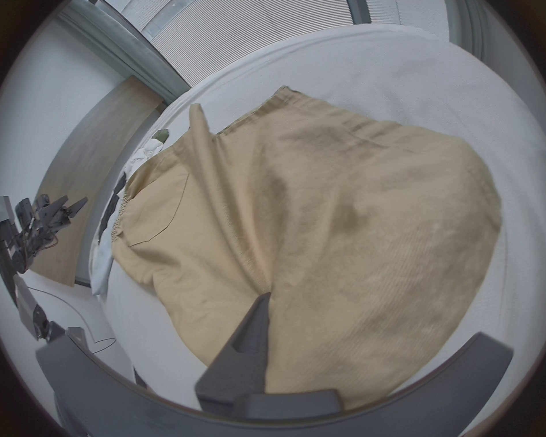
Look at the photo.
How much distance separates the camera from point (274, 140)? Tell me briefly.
Looks like 155 millimetres.
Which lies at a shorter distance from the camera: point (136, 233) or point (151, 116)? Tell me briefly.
Point (136, 233), by the look of it.
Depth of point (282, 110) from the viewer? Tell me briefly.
Around 181 millimetres.
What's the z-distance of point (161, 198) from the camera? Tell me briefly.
Its depth is about 209 millimetres.
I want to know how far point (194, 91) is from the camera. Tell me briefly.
The camera is 607 millimetres from point (194, 91).
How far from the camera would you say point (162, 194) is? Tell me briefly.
Approximately 212 millimetres.
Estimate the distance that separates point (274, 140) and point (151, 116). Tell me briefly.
Around 1443 millimetres, point to point.
